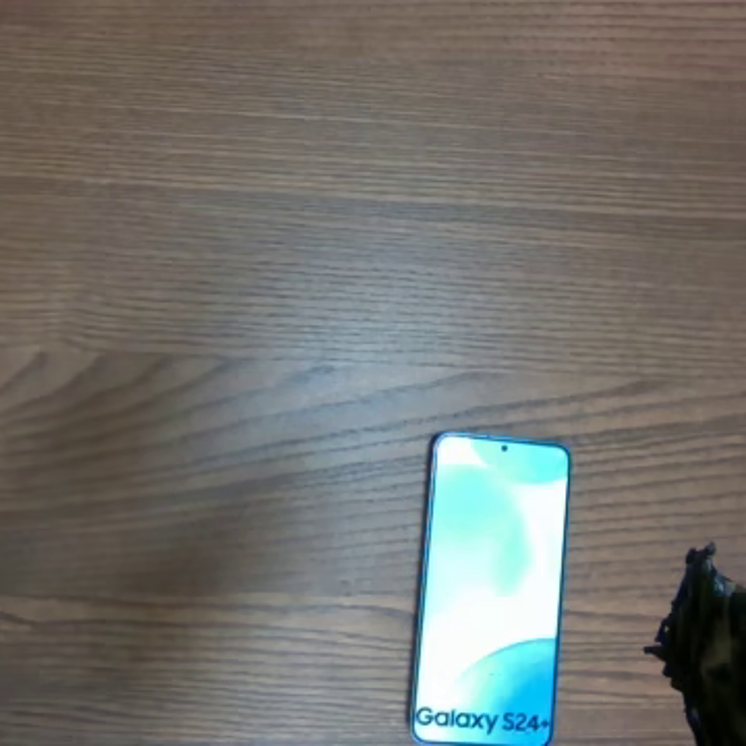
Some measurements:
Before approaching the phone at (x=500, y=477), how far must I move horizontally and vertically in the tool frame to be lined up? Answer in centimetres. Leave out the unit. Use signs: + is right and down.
(10.1, 13.1)
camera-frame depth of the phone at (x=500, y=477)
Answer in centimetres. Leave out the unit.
35.1
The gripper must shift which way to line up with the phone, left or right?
right
